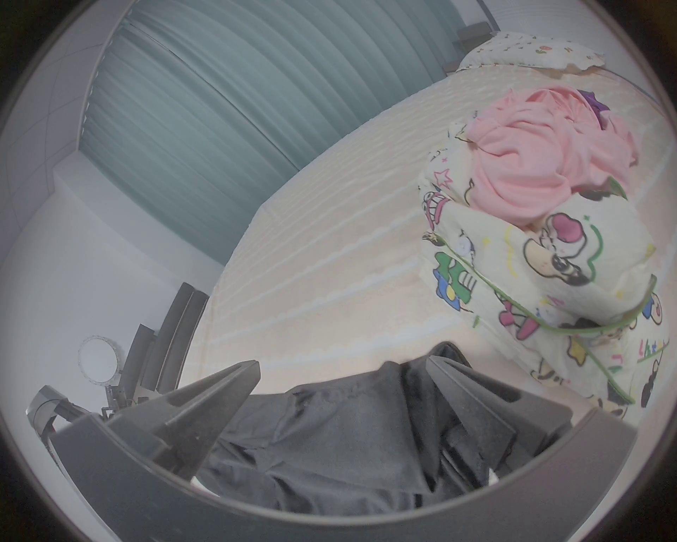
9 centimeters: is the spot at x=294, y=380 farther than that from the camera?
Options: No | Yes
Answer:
Yes
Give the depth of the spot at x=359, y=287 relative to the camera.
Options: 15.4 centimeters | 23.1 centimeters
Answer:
23.1 centimeters
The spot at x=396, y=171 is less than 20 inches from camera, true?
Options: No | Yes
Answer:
Yes
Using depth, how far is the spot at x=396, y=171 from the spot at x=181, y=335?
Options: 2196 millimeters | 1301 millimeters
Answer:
2196 millimeters
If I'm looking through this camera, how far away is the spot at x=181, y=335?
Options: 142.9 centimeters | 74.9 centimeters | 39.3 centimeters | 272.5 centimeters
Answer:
142.9 centimeters
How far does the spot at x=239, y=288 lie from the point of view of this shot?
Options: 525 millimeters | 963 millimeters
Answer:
525 millimeters
